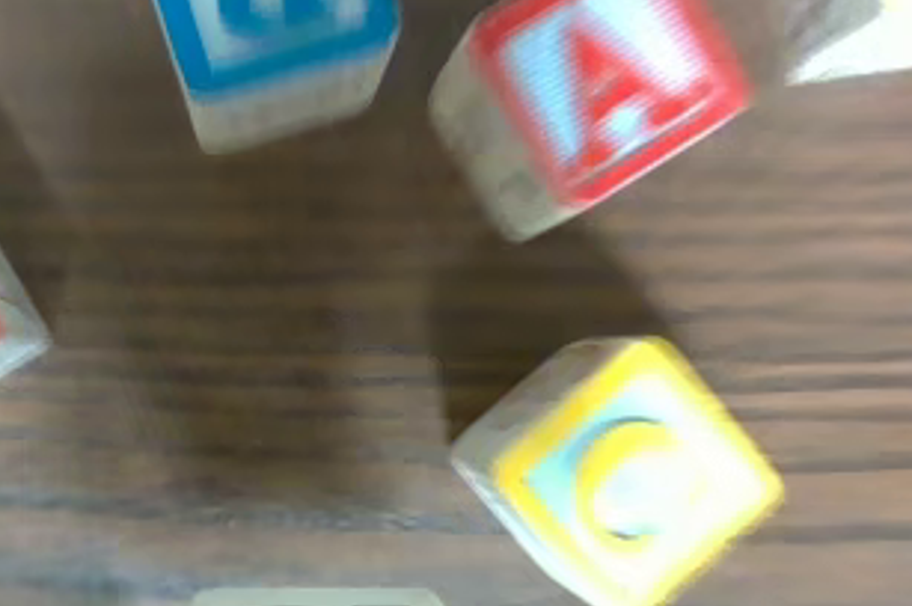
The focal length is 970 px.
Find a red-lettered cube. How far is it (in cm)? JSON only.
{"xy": [589, 81], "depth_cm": 13.1}
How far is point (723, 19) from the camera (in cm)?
16.3
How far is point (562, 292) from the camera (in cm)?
16.3
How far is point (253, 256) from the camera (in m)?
0.159
